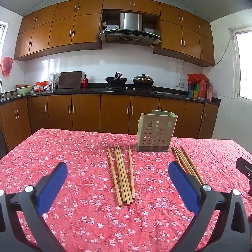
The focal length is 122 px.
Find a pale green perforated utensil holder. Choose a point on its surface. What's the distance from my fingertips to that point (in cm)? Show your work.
Where the fingertips would meet: pixel (118, 160), depth ≈ 13.1 cm
Pale green perforated utensil holder: pixel (156, 133), depth ≈ 39.9 cm
Ahead = object depth − fingertip depth = 39.9 − 13.1 = 26.8 cm
Right of the fingertips ≈ 12.6 cm
Down from the fingertips ≈ -2.2 cm
Straight-line distance = √(ahead² + right² + down²) = √(26.8² + 12.6² + (-2.2)²) = 29.7 cm
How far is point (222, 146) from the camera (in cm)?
47.6
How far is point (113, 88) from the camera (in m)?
1.62
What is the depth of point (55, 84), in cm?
175.4
